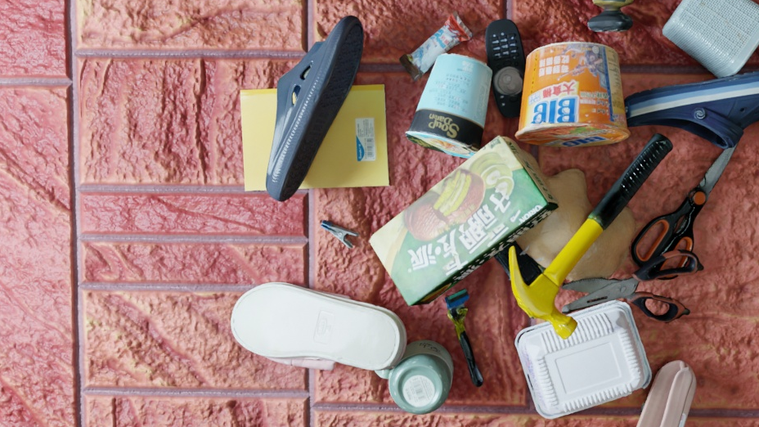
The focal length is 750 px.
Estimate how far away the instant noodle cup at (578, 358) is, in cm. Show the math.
Edge pixels: (525, 377), (641, 341)
Actual span across the view ≈ 17.0 cm
Span in pixels = √((641 − 525)² + (377 − 341)²) = 121 px
Depth = focal length × actual span / span in pixels = 750 × 17.0 / 121 = 105.4 cm
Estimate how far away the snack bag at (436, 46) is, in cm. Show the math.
Edge pixels: (406, 70), (464, 23)
Actual span across the view ≈ 10.4 cm
Span in pixels = √((464 − 406)² + (70 − 23)²) = 75 px
Depth = focal length × actual span / span in pixels = 750 × 10.4 / 75 = 104.0 cm
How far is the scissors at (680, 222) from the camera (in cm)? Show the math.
Edge pixels: (734, 147), (640, 279)
Actual span across the view ≈ 22.8 cm
Span in pixels = √((734 − 640)² + (279 − 147)²) = 162 px
Depth = focal length × actual span / span in pixels = 750 × 22.8 / 162 = 105.6 cm
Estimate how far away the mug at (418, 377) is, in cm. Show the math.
Edge pixels: (392, 398), (449, 352)
Actual span across the view ≈ 10.0 cm
Span in pixels = √((449 − 392)² + (398 − 352)²) = 73 px
Depth = focal length × actual span / span in pixels = 750 × 10.0 / 73 = 102.7 cm
